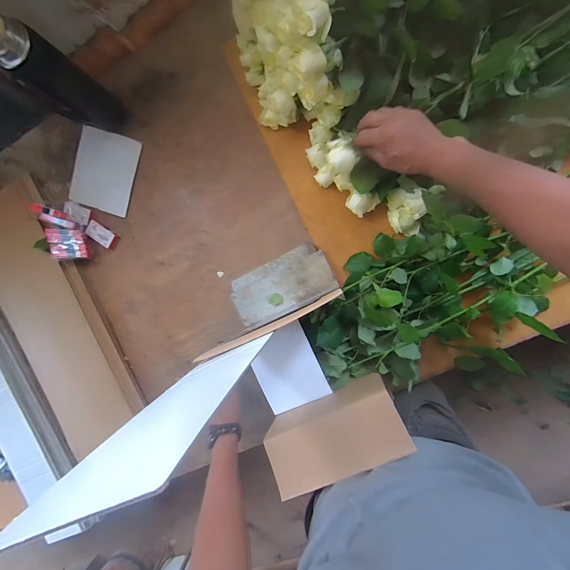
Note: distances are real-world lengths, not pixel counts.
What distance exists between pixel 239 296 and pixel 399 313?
31.7cm

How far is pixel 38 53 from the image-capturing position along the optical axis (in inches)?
17.06

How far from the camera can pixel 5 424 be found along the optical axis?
26.34 inches

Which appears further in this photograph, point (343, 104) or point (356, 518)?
point (343, 104)

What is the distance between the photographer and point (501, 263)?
480mm

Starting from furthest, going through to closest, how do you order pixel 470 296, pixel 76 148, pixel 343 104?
pixel 76 148 → pixel 470 296 → pixel 343 104

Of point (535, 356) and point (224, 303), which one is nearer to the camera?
point (224, 303)

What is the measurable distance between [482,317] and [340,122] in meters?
0.447

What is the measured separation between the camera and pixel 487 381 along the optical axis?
4.135ft

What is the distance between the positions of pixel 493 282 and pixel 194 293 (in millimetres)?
596

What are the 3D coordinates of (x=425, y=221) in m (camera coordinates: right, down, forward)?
(0.266, -0.120, 0.518)

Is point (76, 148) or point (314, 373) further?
point (76, 148)

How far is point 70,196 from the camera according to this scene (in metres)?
0.630

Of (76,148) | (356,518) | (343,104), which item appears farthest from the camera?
(76,148)

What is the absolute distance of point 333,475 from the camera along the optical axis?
0.384 m

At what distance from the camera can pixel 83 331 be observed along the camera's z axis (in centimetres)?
71.5

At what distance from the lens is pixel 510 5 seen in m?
0.434

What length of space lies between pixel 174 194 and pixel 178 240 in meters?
0.100

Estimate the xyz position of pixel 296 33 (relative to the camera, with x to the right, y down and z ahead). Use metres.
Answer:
(0.016, -0.342, 0.372)

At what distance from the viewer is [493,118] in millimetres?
449

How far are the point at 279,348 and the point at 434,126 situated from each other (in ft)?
1.413

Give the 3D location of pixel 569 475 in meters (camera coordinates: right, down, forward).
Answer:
(1.231, 0.824, 1.180)

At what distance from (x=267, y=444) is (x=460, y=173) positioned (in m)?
0.479
